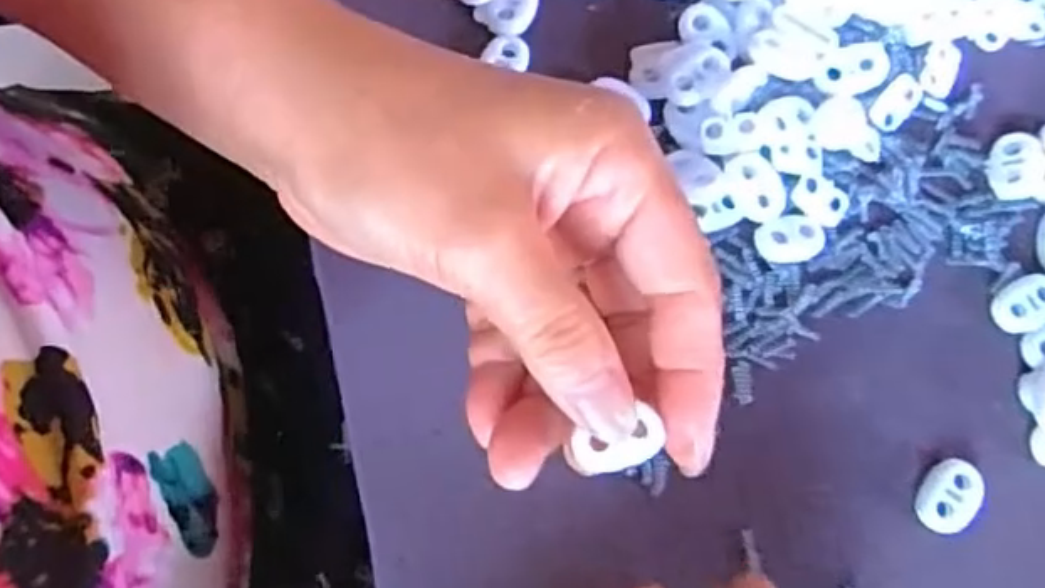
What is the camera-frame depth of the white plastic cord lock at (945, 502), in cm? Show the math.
Edges: (949, 457), (949, 536)
Physical span across the view ~ 2.4 cm
Span in pixels = 536 - 457 = 79 px
Focal length ~ 960 px
Depth = focal length * physical span / span in pixels = 960 * 2.4 / 79 = 29.2 cm
